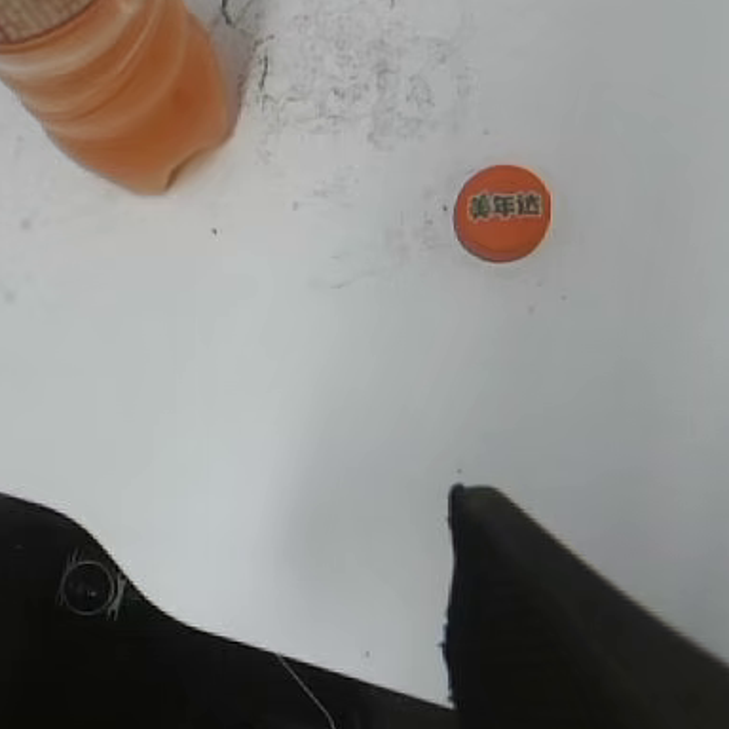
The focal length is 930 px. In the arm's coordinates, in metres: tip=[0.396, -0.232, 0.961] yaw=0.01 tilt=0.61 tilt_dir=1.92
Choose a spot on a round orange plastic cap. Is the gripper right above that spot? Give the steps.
Round orange plastic cap: pixel (500, 217)
Going straight down, the gripper lands at: (352, 528)
Error right in the picture ≈ 0.049 m
Error up in the picture ≈ 0.095 m
Picture right, in the arm's axes = (cos(yaw), sin(yaw)) = (cos(0.01), sin(0.01)) = (1.000, 0.010)
Picture up, in the arm's axes = (-sin(yaw), cos(yaw)) = (-0.010, 1.000)
Move = error right × picture right + error up × picture up = 0.049 × (1.000, 0.010) + 0.095 × (-0.010, 1.000) = (0.048, 0.095) m
New position = tip + move = (0.396, -0.232) + (0.048, 0.095) = (0.444, -0.137) m
Distance to move = √(0.048² + 0.095²) = 0.106 m
Lined up (within 0.02 m)? 0.106 ≥ 0.02, so no
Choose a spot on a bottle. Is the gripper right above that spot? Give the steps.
Bottle: pixel (92, 33)
Going straight down, the gripper lands at: (352, 528)
Error right in the picture ≈ -0.049 m
Error up in the picture ≈ 0.118 m
Picture right, in the arm's axes = (cos(yaw), sin(yaw)) = (cos(0.01), sin(0.01)) = (1.000, 0.010)
Picture up, in the arm's axes = (-sin(yaw), cos(yaw)) = (-0.010, 1.000)
Move = error right × picture right + error up × picture up = -0.049 × (1.000, 0.010) + 0.118 × (-0.010, 1.000) = (-0.050, 0.118) m
New position = tip + move = (0.396, -0.232) + (-0.050, 0.118) = (0.346, -0.114) m
Distance to move = √((-0.050)² + 0.118²) = 0.128 m
Lined up (within 0.02 m)? 0.128 ≥ 0.02, so no
